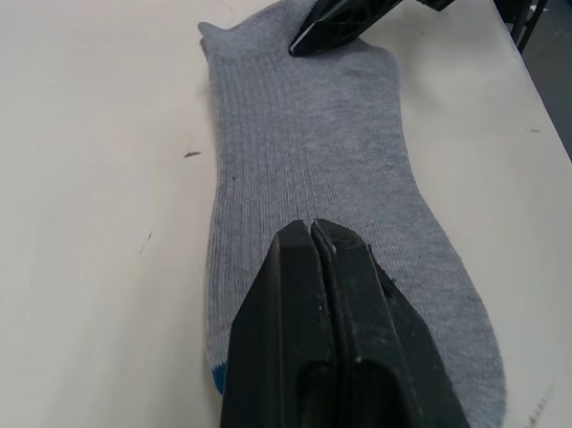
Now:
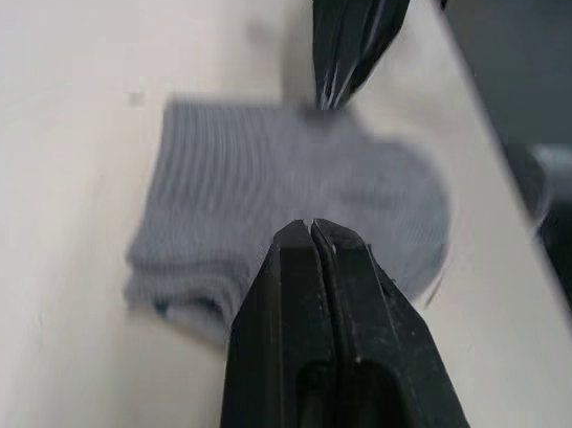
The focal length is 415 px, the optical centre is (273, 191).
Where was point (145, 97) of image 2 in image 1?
[204, 149]
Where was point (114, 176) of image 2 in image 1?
[163, 233]
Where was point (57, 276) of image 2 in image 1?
[91, 342]
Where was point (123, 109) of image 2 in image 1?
[180, 160]
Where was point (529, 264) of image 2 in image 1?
out of view
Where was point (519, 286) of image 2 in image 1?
out of view
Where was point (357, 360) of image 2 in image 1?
on the gripper
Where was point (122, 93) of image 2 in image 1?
[181, 143]
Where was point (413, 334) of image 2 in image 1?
on the gripper
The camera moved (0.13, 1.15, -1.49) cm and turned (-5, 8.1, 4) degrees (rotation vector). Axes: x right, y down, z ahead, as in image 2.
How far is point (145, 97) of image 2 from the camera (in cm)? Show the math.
Match in image 1: (204, 149)
Lens distortion: small
Without the rotation = (204, 149) rotated by (5, -8.1, -4) degrees = (136, 117)
Shift in y = 117 - 97 = 20 px
Pixels from centre = 117 - 191 = -74 px
Depth = (focal length * move down - pixels from centre * move ahead) / shift = (415 * 1.15 - (-74) * (-1.49)) / 20 = (477.25 - 110.26) / 20 = 366.99 / 20 = 18.3 cm
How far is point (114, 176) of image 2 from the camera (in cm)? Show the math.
Match in image 1: (163, 233)
Lens distortion: small
Without the rotation = (163, 233) rotated by (5, -8.1, -4) degrees = (100, 208)
Shift in y = 208 - 176 = 32 px
Pixels from centre = 208 - 191 = 17 px
Depth = (focal length * move down - pixels from centre * move ahead) / shift = (415 * 1.15 - 17 * (-1.49)) / 32 = (477.25 - (-25.33)) / 32 = 502.58 / 32 = 15.7 cm
